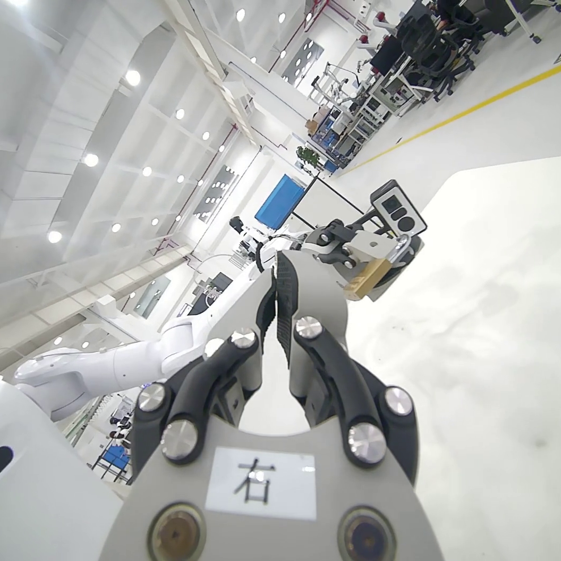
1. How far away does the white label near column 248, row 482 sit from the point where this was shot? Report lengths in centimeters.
5.1 cm
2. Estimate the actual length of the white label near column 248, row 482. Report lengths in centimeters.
2.3 cm
